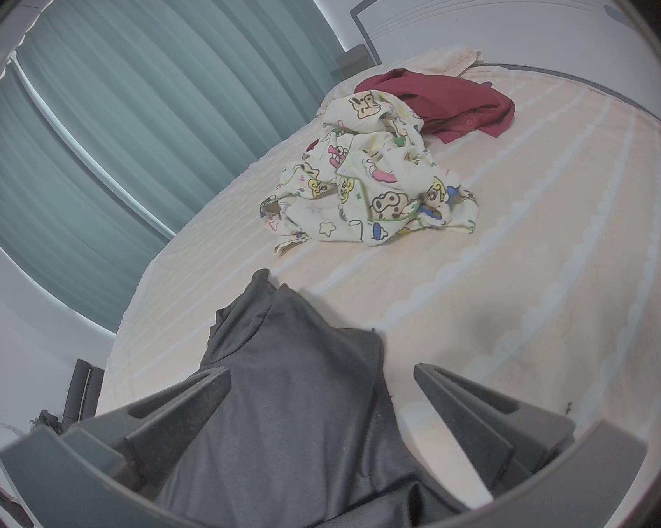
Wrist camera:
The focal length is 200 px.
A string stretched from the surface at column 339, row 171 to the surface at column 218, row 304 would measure 28.9 cm.
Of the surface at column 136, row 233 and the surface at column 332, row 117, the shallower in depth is the surface at column 332, row 117.
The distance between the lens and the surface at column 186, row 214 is 123.4 cm.
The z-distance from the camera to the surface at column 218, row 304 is 31.7 cm.
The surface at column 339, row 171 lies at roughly 25.7 cm from the camera.
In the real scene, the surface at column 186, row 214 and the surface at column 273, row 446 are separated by 157.3 cm, point to point.
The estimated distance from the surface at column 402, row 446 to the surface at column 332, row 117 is 38.4 cm.
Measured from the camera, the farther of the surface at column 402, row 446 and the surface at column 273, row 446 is the surface at column 273, row 446.
